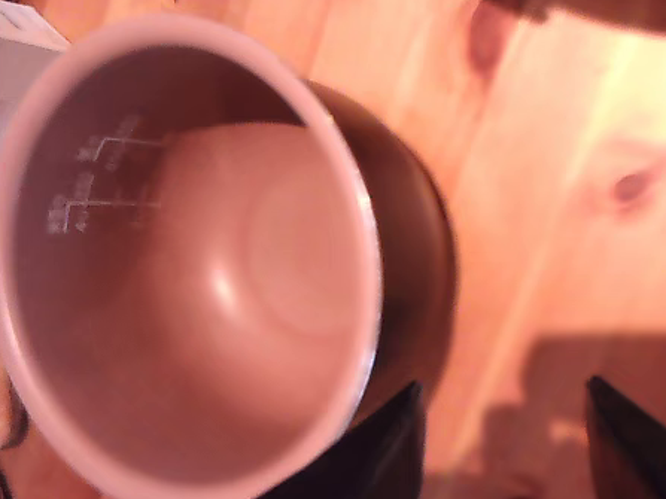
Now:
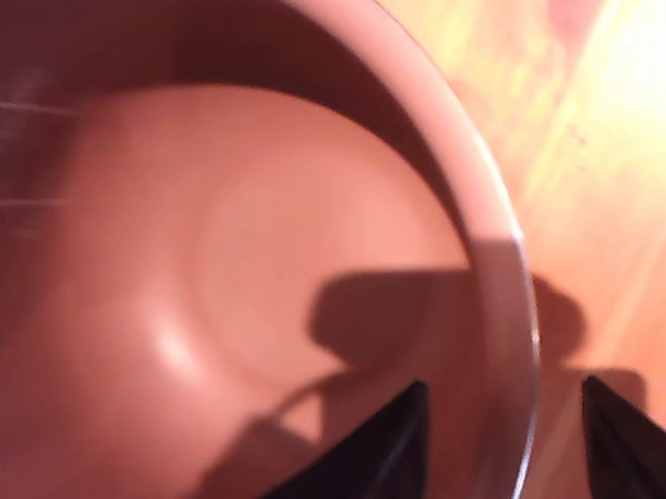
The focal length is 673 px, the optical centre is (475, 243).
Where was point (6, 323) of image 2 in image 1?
[122, 284]
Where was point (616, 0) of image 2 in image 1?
[513, 44]
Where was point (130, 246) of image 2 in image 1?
[203, 236]
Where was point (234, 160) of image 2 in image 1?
[268, 173]
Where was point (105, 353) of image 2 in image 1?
[186, 309]
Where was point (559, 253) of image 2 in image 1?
[485, 229]
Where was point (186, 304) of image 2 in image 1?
[241, 276]
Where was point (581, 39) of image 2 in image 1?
[492, 73]
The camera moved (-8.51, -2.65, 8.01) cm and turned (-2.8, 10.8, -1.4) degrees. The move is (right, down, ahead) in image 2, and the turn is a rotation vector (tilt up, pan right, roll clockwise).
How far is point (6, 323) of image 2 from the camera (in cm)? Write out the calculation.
Same point in image 1: (122, 284)
Lens distortion: small
With the camera's turn undone = (122, 284) rotated by (2.8, -10.8, 1.4) degrees = (-60, 243)
Shift in y = 243 - 323 = -80 px
Pixels from centre = 243 - 243 = 0 px
Depth = (focal length * move down - pixels from centre * move ahead) / shift = (673 * (-2.65) - 0 * 8.01) / (-80) = (-1783.45 - 0) / (-80) = -1783.45 / (-80) = 22.3 cm
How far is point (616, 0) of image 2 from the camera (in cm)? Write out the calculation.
Same point in image 1: (513, 44)
Lens distortion: small
With the camera's turn undone = (513, 44) rotated by (2.8, -10.8, 1.4) degrees = (391, 6)
Shift in x = 391 - 616 = -225 px
Pixels from centre = 391 - 475 = -84 px
Depth = (focal length * move right - pixels from centre * move ahead) / shift = (673 * (-8.51) - (-84) * 8.01) / (-225) = (-5727.23 - (-672.84)) / (-225) = -5054.39 / (-225) = 22.5 cm
